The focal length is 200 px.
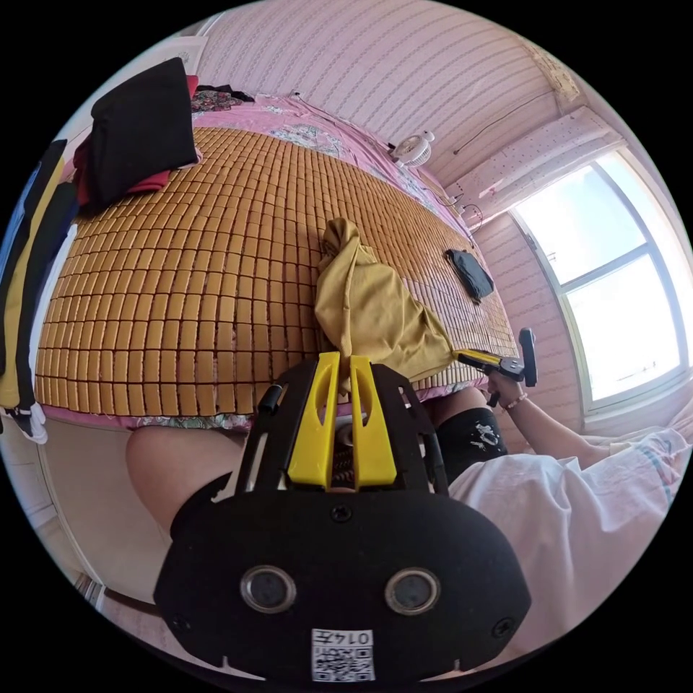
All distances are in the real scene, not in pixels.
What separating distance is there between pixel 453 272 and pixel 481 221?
48.48 inches

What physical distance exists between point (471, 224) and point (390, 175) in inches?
42.26

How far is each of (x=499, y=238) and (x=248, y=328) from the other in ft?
6.33

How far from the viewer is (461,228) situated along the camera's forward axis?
38.80 inches

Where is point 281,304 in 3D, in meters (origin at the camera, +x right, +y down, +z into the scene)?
(-0.092, -0.069, 0.268)

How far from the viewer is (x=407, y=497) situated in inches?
1.94

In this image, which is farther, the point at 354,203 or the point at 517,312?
the point at 517,312

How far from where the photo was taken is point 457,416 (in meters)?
0.42

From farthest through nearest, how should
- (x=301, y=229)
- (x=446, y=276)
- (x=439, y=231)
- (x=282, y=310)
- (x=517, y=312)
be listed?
(x=517, y=312) > (x=439, y=231) > (x=446, y=276) > (x=301, y=229) > (x=282, y=310)

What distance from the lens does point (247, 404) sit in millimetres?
214

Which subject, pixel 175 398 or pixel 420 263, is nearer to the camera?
pixel 175 398

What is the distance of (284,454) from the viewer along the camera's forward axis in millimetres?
65

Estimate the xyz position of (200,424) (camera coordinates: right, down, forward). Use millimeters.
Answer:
(-180, 84, 200)

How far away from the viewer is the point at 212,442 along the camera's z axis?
7.90 inches

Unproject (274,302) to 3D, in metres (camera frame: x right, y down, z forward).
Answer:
(-0.101, -0.071, 0.265)

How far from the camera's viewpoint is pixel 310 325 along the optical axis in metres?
0.28

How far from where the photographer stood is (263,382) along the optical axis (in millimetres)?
229

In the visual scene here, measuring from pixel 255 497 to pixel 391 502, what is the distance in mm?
40

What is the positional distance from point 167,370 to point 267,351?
0.12 meters

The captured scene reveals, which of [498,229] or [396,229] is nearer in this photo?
[396,229]

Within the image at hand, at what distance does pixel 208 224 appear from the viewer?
0.23 m

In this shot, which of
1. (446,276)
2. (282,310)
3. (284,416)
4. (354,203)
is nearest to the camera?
(284,416)

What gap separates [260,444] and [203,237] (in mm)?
309
